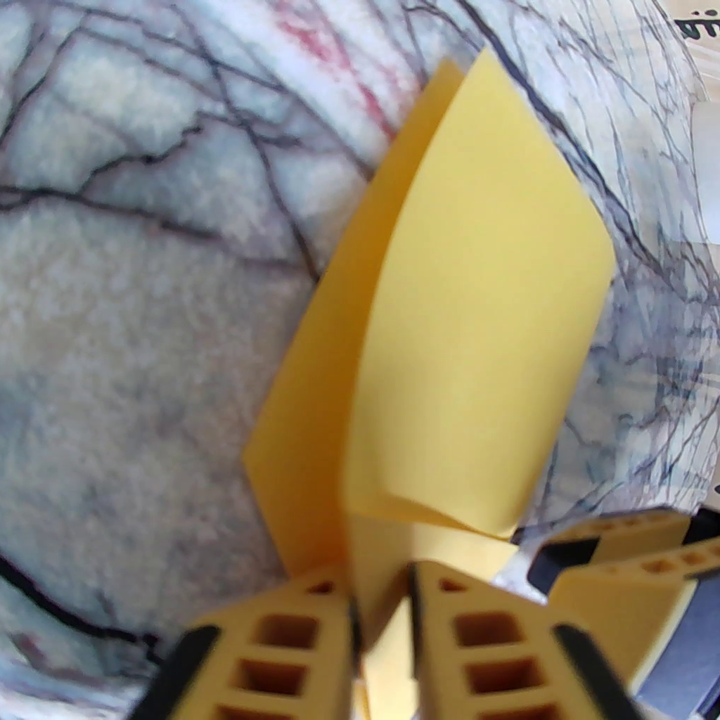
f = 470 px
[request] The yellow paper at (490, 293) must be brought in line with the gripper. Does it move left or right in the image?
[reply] left
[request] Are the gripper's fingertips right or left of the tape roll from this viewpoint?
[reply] left
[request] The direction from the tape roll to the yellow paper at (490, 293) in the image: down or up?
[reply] down
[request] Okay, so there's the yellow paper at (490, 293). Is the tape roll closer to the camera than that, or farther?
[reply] farther
